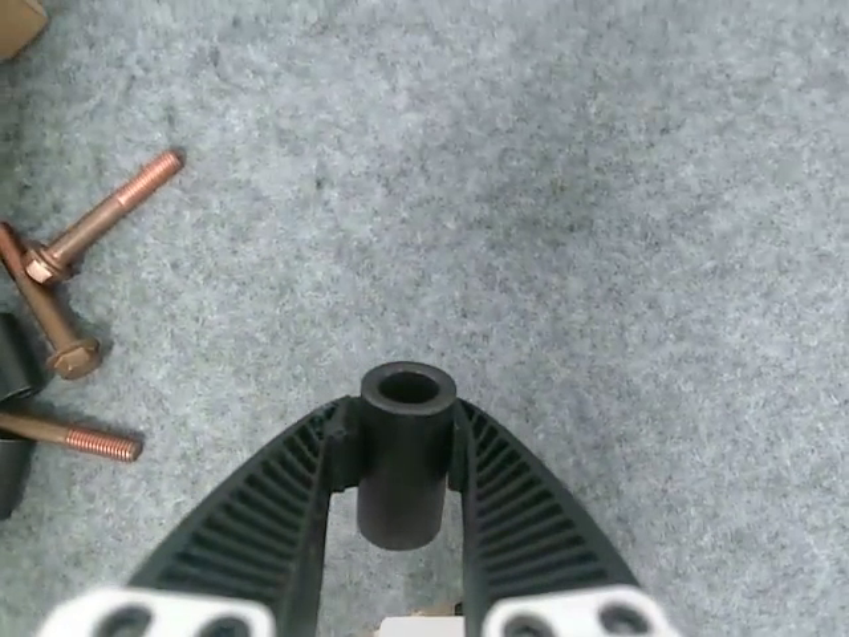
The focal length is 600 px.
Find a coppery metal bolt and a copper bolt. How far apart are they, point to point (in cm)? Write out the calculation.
Coppery metal bolt: at (89, 441), depth ≈ 24.4 cm
Copper bolt: at (48, 262), depth ≈ 24.2 cm
Difference in the image plane ≈ 7.4 cm
Depth difference = 24.4 - 24.2 = 0.2 cm
Straight-line distance = √(difference in the image plane² + depth difference²) = √(7.4² + 0.2²) = 7.4 cm
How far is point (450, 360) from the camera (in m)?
0.250
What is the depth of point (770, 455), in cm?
24.5
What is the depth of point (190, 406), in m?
0.253
